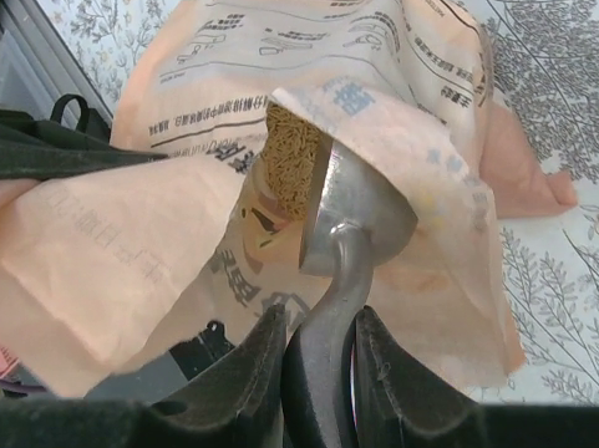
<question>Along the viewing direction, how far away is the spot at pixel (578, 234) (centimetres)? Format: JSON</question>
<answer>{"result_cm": 26.1}</answer>
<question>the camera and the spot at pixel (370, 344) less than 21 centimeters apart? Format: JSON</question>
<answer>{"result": true}</answer>
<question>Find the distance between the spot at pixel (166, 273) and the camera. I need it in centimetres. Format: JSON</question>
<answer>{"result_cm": 14.6}</answer>
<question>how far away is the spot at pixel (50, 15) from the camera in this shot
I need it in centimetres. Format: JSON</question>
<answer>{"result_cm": 56.8}</answer>
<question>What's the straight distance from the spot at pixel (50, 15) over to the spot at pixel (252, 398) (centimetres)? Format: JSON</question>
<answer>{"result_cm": 61.5}</answer>
